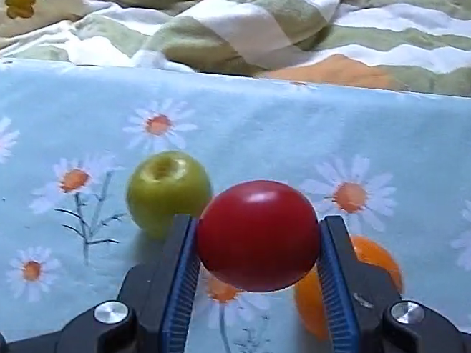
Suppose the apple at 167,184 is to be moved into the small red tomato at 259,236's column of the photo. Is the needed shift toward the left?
No.
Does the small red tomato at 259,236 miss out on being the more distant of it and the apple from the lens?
Yes.
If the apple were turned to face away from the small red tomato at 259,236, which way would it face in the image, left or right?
Left.
